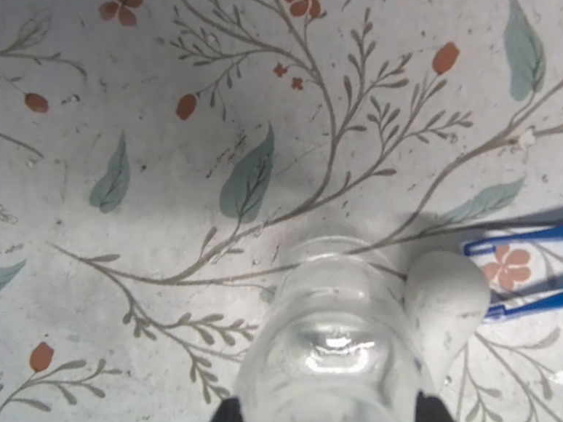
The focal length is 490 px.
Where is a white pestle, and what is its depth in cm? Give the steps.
Location: (446, 284)
Endpoints: (404, 296), (471, 337)
Size in the image = sqrt((471 - 404)^2 + (337 - 296)^2) = 79 px
True size: about 2.4 cm
Distance = focal length * true size / size in the image = 490 * 2.4 / 79 = 14.9 cm
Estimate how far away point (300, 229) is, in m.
0.16
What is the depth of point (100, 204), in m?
0.17
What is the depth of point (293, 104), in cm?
15.7
